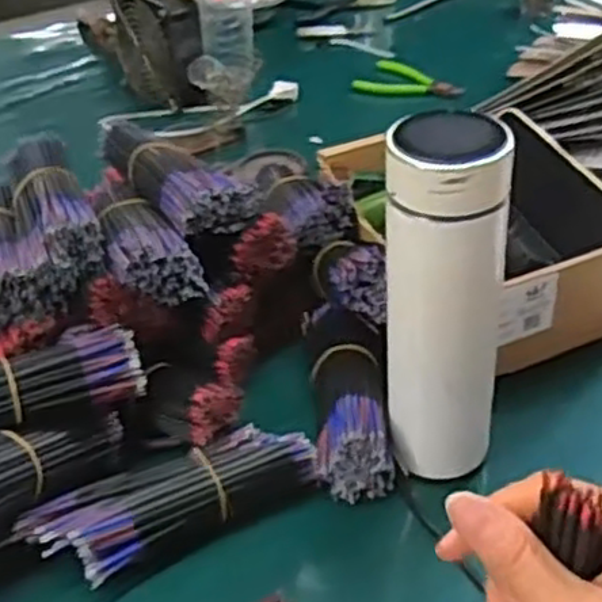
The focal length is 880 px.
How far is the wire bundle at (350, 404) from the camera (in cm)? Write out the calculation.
Edge pixels: (340, 307), (361, 502)
Actual size ≈ 13.1 cm
Apparent size = sqrt((361 - 340)^2 + (502 - 307)^2) = 196 px
Distance from the camera = focal length * actual size / apparent size = 880 * 13.1 / 196 = 58.8 cm
